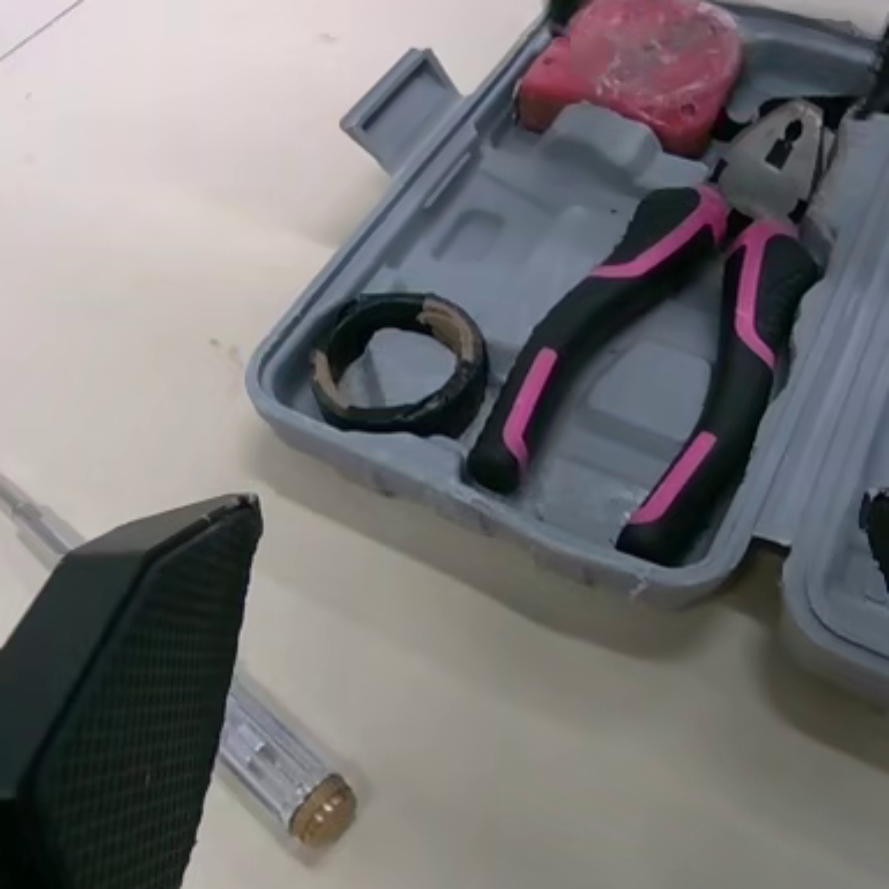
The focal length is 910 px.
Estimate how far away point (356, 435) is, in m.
0.20
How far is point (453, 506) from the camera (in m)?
0.20
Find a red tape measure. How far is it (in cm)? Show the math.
Pixel: (663, 58)
Endpoints: (545, 51), (736, 84)
Apparent size = sqrt((736 - 545)**2 + (84 - 51)**2) = 194 px
Physical size ~ 6.0 cm
Depth = focal length * physical size / apparent size = 910 * 6.0 / 194 = 28.1 cm
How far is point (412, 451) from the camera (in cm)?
20.2
